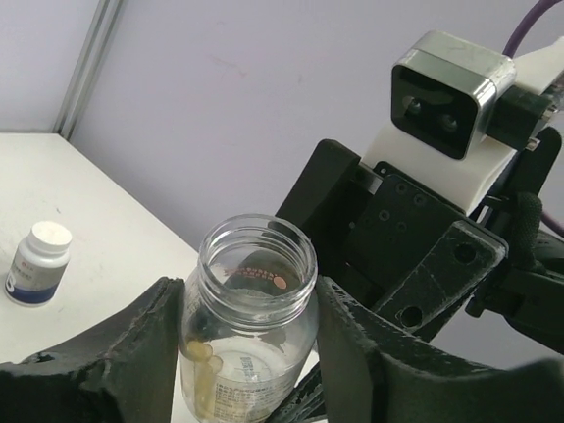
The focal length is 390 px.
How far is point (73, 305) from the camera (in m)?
0.445
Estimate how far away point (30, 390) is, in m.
0.047
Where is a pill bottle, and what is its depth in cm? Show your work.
Pixel: (41, 257)
Opposite edges: (24, 305), (54, 222)
Size in pixels = sqrt((54 - 24)^2 + (305 - 222)^2) = 88 px
Physical size: about 9.5 cm
Depth = focal length * physical size / size in pixels = 390 * 9.5 / 88 = 42.1 cm
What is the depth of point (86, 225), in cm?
57.4
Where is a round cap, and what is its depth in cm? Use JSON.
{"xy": [50, 237], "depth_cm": 38.6}
